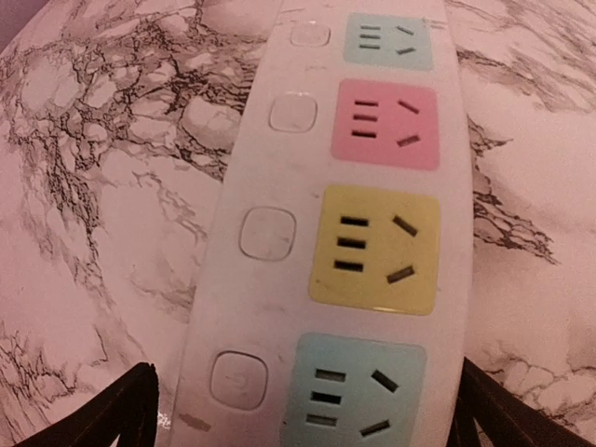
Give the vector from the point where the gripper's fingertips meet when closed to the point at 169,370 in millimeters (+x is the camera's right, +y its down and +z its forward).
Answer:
(-48, 6, 16)

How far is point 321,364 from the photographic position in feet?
0.250

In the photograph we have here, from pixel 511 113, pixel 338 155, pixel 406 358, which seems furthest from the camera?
pixel 511 113

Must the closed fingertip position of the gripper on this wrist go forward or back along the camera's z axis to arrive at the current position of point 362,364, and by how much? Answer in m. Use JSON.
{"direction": "back", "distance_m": 0.019}

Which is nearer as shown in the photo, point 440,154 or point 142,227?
point 440,154

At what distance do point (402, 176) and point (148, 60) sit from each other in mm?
169

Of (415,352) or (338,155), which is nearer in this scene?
(415,352)

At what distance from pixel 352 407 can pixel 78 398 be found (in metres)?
0.123

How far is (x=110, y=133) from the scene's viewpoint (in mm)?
154

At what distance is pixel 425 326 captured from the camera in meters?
0.075

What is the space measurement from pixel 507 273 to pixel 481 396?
56mm

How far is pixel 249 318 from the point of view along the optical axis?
84mm

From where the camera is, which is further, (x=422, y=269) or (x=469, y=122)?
(x=469, y=122)

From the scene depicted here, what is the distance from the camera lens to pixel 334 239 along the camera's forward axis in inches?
3.41

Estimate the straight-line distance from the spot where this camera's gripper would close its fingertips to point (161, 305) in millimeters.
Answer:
61

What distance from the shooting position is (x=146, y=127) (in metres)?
0.151

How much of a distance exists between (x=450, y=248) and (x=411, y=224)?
0.013 m

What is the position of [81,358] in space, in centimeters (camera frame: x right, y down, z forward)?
(-9.4, 6.2, 11.5)

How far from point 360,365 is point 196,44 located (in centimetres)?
18.5

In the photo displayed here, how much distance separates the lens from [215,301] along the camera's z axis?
0.088 m

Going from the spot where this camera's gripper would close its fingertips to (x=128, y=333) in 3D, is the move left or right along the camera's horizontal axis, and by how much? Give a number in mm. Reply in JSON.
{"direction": "left", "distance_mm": 68}

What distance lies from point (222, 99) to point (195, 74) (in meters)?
0.029

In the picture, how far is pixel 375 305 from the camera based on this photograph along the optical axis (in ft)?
0.259

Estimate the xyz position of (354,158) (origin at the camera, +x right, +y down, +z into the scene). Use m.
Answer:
(0.019, -0.019, 0.094)

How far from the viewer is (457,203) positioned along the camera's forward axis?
85 mm

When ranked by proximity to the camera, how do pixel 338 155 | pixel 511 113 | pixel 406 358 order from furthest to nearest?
pixel 511 113
pixel 338 155
pixel 406 358

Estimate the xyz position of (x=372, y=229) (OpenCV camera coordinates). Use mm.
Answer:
(22, 2, 86)
